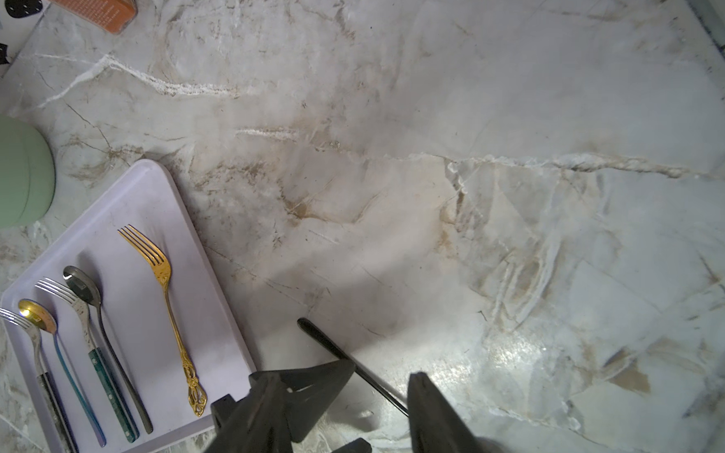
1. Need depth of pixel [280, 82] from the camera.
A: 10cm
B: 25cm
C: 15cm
B: 25cm
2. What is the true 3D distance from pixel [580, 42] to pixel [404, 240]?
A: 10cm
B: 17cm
B: 17cm
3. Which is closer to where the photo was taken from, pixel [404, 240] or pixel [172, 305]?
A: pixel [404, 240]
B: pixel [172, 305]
A: pixel [404, 240]
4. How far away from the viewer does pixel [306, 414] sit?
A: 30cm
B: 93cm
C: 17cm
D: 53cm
C: 17cm
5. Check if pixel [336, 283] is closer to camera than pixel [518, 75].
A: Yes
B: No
B: No
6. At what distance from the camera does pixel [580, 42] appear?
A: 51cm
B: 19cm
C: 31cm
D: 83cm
B: 19cm
